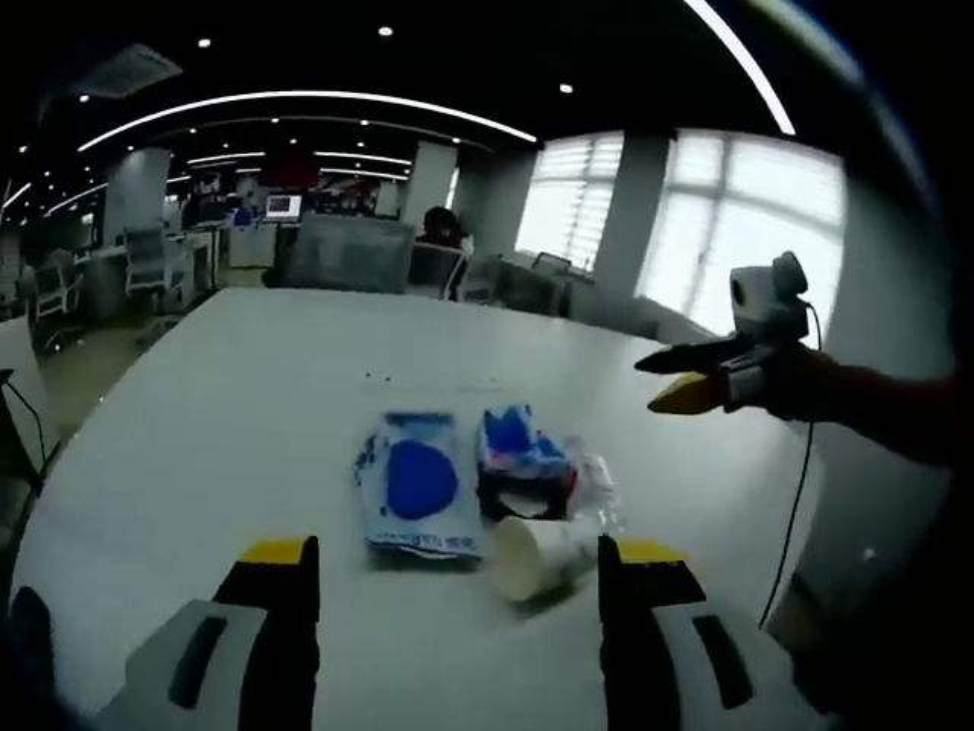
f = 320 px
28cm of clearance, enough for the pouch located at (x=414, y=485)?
yep
